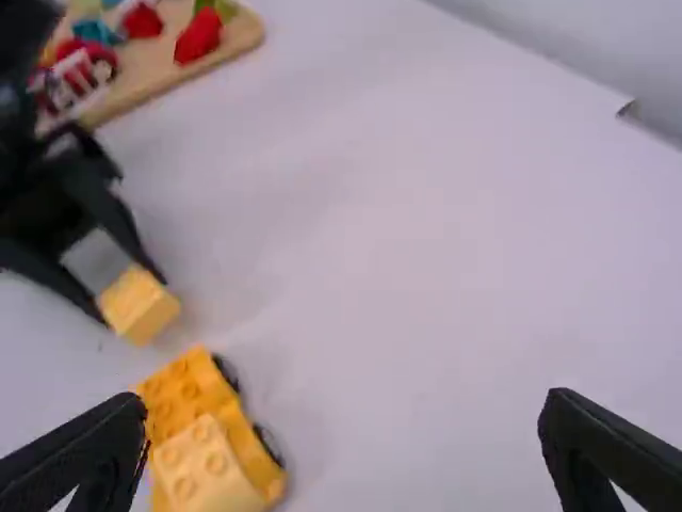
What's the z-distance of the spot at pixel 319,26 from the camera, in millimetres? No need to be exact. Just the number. 466
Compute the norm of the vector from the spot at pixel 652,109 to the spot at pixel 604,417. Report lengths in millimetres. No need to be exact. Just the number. 399
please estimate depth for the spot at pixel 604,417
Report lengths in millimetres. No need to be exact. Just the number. 75
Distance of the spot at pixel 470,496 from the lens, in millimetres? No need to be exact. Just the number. 204
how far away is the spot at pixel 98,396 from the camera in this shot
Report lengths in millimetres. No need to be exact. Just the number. 252
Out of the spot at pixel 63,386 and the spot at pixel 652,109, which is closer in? spot at pixel 63,386
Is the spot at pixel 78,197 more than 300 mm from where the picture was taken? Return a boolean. false
